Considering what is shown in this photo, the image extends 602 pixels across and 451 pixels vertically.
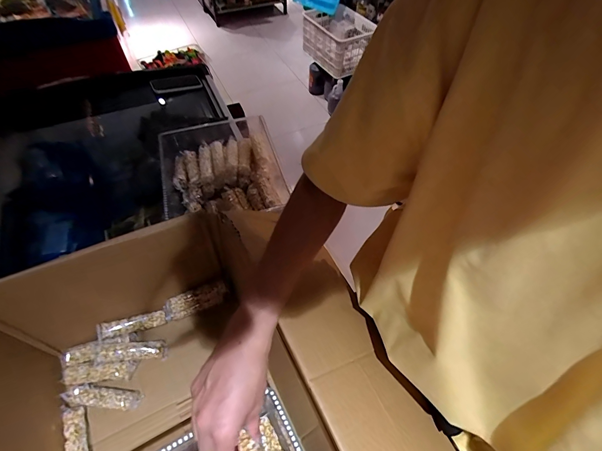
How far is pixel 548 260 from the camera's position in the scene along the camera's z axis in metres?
0.213

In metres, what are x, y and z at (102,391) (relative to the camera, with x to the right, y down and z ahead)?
(-0.321, 0.269, 0.525)

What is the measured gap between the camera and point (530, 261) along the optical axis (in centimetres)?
22.0

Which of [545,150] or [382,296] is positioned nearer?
[545,150]

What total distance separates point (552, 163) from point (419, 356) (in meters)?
0.220

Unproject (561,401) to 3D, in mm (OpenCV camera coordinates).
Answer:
(204, 139, 255)

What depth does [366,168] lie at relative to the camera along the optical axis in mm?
310

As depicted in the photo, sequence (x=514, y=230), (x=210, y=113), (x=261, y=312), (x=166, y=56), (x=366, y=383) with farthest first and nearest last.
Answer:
(x=166, y=56), (x=210, y=113), (x=366, y=383), (x=261, y=312), (x=514, y=230)

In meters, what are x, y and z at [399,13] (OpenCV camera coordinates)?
(0.074, -0.159, 0.243)

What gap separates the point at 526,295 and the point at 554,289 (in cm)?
1.9

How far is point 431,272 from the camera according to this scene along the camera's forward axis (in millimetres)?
301

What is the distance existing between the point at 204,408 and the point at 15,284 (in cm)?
32.1

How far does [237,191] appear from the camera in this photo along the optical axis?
2.412 feet

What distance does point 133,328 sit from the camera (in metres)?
0.579

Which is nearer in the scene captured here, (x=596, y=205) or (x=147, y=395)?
(x=596, y=205)

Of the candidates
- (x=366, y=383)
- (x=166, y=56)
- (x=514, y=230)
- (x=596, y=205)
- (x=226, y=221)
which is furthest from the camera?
(x=166, y=56)

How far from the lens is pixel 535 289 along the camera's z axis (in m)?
0.231

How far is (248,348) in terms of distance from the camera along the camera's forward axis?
0.341 m

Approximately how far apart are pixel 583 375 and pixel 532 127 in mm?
186

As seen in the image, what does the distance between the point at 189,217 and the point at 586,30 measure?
452mm

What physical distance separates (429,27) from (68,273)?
52.3 centimetres

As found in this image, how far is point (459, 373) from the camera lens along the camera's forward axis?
0.307 m

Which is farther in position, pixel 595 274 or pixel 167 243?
pixel 167 243
